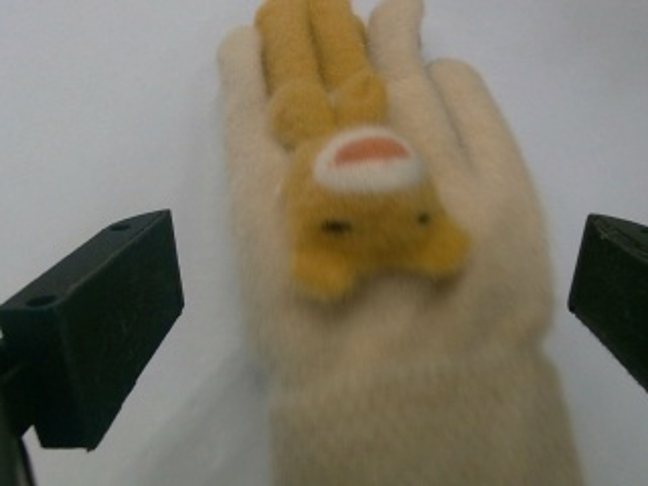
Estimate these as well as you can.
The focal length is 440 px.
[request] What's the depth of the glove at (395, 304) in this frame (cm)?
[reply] 11.6 centimetres
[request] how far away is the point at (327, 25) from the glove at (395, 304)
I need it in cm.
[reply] 10.9 centimetres
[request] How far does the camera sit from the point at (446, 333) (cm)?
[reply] 11.7 centimetres
